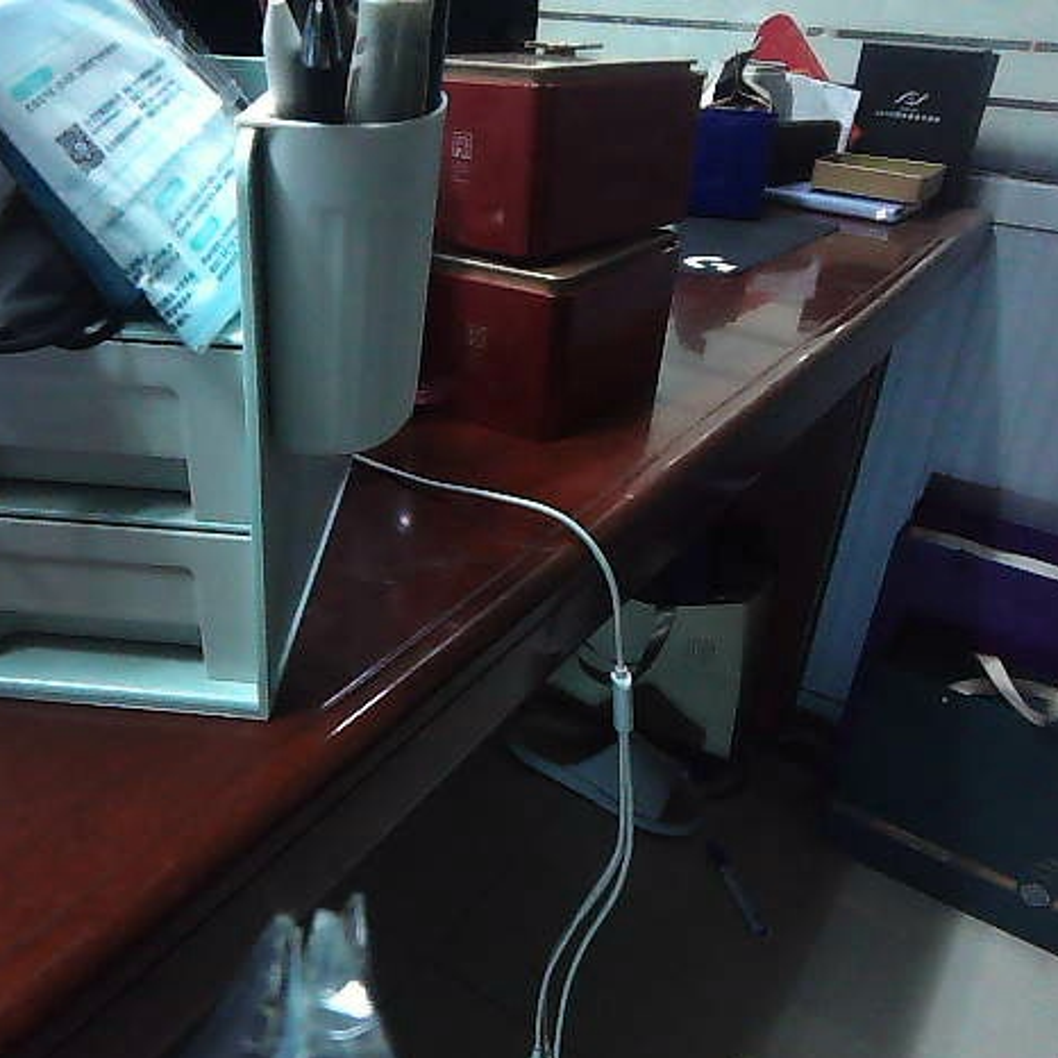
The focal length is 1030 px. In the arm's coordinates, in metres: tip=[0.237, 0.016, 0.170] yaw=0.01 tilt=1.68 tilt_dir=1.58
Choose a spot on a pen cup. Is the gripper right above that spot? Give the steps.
Pen cup: pixel (346, 253)
Where the gripper would land: below the image
Offset right in the image: about -0.008 m
Offset up in the image: about 0.225 m
Image right, in the arm's axes = (cos(yaw), sin(yaw)) = (cos(0.01), sin(0.01)) = (1.000, 0.010)
Image up, in the arm's axes = (-sin(yaw), cos(yaw)) = (-0.010, 1.000)
Move = offset right * image right + offset up * image up = -0.008 * (1.000, 0.010) + 0.225 * (-0.010, 1.000) = (-0.010, 0.225) m
New position = tip + move = (0.237, 0.016) + (-0.010, 0.225) = (0.227, 0.241) m
Length of the move = sqrt((-0.010)^2 + 0.225^2) = 0.225 m
Lined up (within 0.02 m)? 0.225 >= 0.02, so no
